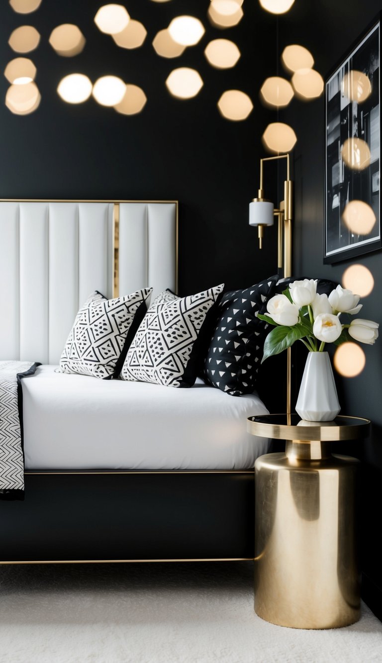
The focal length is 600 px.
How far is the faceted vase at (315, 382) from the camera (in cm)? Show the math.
Endpoints: (317, 351), (317, 421)
Physical size ≈ 21.7 cm
Size in pixels = 421 - 351 = 70 px
Depth = focal length * physical size / size in pixels = 600 * 21.7 / 70 = 186.0 cm
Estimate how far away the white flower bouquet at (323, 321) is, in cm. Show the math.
Endpoints: (264, 344), (378, 327)
Physical size ≈ 35.6 cm
Size in pixels = sqrt((378 - 264)^2 + (344 - 327)^2) = 115 px
Depth = focal length * physical size / size in pixels = 600 * 35.6 / 115 = 185.7 cm
